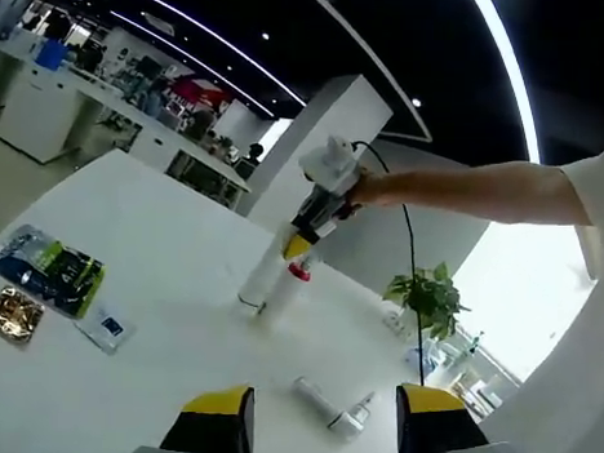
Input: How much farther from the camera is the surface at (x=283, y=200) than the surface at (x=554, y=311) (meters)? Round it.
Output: 1.5 metres.
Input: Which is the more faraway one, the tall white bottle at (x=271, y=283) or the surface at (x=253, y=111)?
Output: The surface at (x=253, y=111).
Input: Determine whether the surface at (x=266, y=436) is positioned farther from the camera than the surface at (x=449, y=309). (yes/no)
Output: No.
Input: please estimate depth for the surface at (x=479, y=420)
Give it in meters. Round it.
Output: 0.6 metres.
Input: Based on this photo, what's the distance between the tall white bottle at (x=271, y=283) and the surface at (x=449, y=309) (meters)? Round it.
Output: 0.9 metres.
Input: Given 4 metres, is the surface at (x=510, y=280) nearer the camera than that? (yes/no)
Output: Yes.
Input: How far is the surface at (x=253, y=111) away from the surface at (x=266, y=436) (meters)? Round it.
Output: 6.4 metres.
